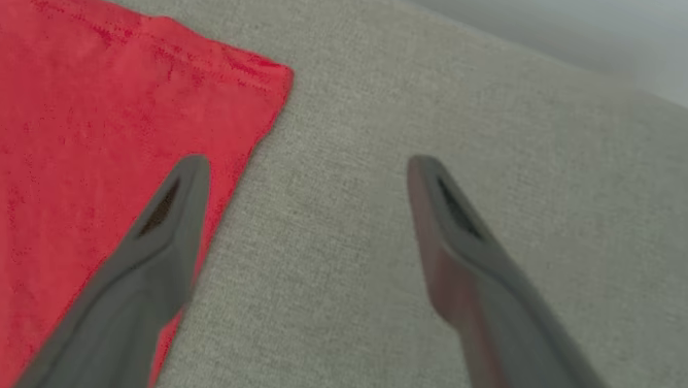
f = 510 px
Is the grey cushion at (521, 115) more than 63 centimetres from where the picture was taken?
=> no
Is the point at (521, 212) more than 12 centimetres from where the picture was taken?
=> yes
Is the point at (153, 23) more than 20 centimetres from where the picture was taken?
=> yes
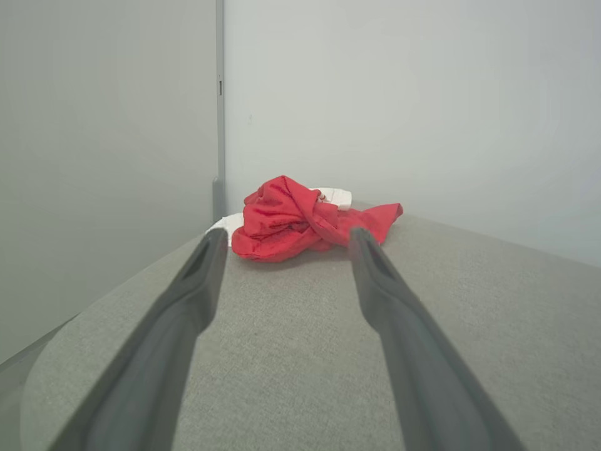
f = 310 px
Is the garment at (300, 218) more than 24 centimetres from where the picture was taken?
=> yes
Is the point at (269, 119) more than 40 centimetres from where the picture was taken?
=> yes
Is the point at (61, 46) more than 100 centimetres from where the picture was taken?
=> no
